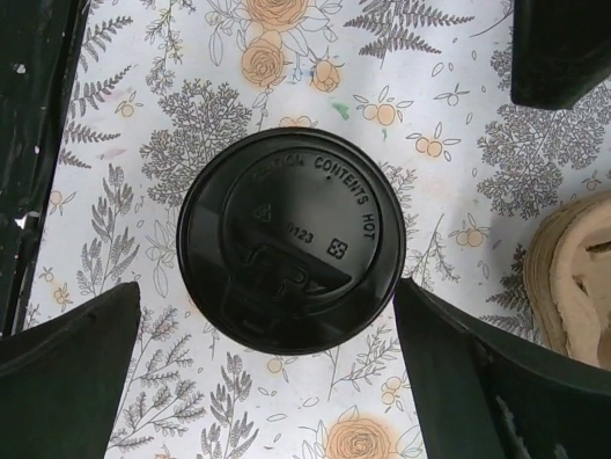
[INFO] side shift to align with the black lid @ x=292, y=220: 0.9 cm right
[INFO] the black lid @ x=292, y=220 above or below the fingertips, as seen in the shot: above
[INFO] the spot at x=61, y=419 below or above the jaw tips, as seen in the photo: below
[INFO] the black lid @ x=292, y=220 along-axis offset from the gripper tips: 3.1 cm
